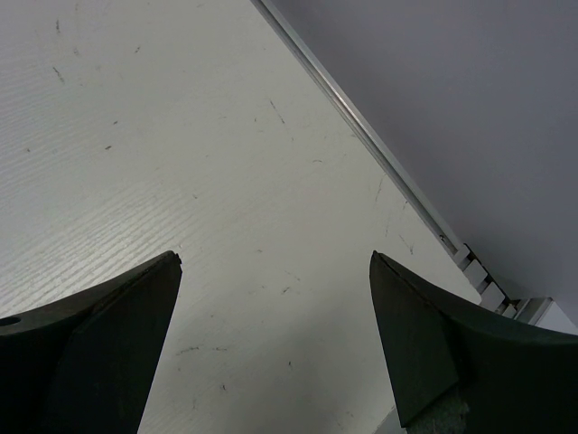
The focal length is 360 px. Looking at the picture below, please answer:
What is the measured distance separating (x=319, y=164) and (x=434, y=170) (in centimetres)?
13.0

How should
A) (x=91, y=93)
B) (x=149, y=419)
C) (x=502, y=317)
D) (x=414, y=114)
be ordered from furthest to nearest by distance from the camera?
(x=414, y=114) → (x=91, y=93) → (x=149, y=419) → (x=502, y=317)

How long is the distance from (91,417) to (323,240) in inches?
9.15

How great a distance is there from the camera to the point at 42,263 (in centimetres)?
23.4

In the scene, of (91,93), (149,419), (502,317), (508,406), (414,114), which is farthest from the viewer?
(414,114)

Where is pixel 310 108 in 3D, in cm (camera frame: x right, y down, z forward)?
(2.0, -10.7, 33.1)

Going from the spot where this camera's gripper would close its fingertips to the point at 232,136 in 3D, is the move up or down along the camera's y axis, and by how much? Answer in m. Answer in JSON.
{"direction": "up", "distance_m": 0.089}

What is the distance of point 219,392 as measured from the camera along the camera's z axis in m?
0.248

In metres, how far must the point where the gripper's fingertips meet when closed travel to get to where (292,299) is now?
0.138

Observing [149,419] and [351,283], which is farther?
[351,283]

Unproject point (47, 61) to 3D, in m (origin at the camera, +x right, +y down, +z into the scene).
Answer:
(-0.185, -0.123, 0.268)

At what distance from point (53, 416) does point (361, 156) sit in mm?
305

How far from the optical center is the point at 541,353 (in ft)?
0.161

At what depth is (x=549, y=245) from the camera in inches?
12.36

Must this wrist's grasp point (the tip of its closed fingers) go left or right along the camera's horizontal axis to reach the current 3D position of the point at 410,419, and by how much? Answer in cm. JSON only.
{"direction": "right", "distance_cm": 4.1}

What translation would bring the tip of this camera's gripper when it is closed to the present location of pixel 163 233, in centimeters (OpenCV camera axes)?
(-8.7, -0.8, 11.4)

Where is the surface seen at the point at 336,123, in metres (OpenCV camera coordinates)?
(0.045, -0.094, 0.335)

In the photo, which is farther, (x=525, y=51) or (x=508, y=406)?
(x=525, y=51)

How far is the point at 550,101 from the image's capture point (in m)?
0.254

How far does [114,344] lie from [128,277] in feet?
0.077

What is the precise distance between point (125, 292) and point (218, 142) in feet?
0.699

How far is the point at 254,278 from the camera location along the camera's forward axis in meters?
0.275

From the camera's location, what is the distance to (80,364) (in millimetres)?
79

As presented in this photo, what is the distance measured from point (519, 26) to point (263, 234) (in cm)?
23.7

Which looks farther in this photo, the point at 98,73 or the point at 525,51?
the point at 98,73

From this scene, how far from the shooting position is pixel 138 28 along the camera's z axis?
0.978 ft

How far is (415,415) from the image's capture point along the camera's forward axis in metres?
0.097
